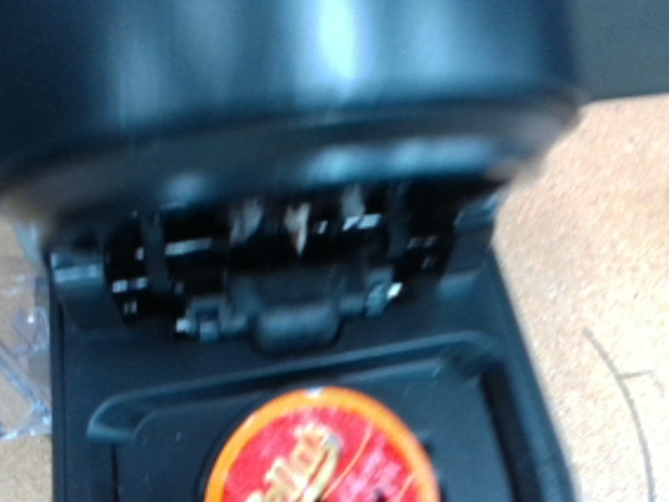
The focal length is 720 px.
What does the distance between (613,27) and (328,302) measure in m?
0.417

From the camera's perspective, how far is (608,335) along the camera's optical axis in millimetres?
490

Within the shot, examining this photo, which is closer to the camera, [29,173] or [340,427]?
[29,173]

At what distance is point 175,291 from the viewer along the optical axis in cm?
19.3

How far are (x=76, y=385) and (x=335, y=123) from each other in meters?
0.114

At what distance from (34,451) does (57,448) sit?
0.977 feet

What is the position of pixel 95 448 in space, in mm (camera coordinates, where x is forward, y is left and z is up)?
(170, 55, -46)

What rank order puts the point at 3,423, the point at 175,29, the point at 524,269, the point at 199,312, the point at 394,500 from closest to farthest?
the point at 175,29 < the point at 394,500 < the point at 199,312 < the point at 3,423 < the point at 524,269

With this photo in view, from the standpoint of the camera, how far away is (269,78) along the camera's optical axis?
0.294 feet

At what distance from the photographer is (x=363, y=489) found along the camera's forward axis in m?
0.161

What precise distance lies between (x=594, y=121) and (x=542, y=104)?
0.519m

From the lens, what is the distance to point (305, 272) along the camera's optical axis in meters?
0.168

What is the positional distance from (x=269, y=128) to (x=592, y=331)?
1.464 feet

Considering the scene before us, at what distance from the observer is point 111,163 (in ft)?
0.312

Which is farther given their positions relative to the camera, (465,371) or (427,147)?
(465,371)

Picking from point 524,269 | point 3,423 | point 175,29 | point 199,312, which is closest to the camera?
point 175,29

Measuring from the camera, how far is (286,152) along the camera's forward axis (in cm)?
9.3

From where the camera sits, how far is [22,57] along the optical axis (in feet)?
0.318

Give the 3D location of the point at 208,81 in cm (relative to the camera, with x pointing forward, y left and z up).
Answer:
(9.0, 1.5, 2.1)

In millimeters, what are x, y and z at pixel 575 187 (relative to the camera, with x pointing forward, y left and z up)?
(551, -186, 49)

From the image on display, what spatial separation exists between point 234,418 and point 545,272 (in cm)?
37.7

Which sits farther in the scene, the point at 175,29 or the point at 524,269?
the point at 524,269

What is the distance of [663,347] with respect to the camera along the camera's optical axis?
0.488 meters
